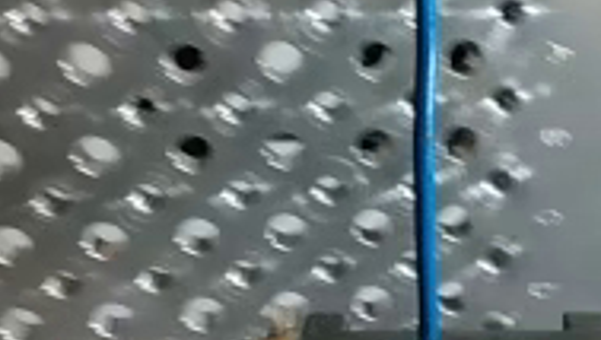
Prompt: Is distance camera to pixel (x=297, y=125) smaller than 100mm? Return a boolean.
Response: false

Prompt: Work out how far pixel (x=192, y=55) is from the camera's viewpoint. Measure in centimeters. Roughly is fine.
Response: around 21cm

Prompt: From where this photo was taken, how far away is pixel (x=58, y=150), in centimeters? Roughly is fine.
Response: around 22cm

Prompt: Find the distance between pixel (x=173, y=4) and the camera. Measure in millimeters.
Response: around 206mm

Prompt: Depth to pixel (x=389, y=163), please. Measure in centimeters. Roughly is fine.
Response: around 22cm

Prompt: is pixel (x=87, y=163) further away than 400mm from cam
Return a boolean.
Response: false

